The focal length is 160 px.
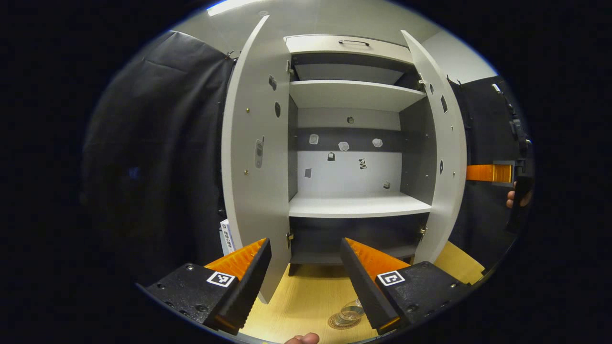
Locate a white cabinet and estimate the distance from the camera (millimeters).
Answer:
[356, 205], 475 millimeters

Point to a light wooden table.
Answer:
[306,291]

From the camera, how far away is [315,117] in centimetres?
64.1

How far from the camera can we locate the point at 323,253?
1.509 ft

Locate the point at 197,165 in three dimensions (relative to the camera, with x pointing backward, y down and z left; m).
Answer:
(-0.568, -0.046, 0.488)

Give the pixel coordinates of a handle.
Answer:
(354, 43)

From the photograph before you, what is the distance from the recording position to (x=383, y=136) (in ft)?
2.012

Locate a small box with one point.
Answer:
(227, 236)

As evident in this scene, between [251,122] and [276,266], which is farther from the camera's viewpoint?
[276,266]

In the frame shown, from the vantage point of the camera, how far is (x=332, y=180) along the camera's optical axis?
0.664 meters

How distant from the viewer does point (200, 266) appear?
0.064 m

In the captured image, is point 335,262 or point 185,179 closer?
point 335,262

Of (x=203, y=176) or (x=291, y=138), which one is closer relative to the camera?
(x=291, y=138)

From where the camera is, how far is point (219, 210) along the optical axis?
0.698 m

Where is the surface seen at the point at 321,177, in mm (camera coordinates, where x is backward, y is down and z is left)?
(-668, 17, -71)

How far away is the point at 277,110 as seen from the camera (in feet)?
1.003

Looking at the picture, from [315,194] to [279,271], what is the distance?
1.288ft

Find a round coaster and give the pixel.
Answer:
[340,323]

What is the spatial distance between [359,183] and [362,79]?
0.573 metres

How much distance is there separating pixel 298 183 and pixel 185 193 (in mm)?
526

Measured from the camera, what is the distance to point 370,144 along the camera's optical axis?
0.625m

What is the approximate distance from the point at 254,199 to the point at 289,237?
253 mm
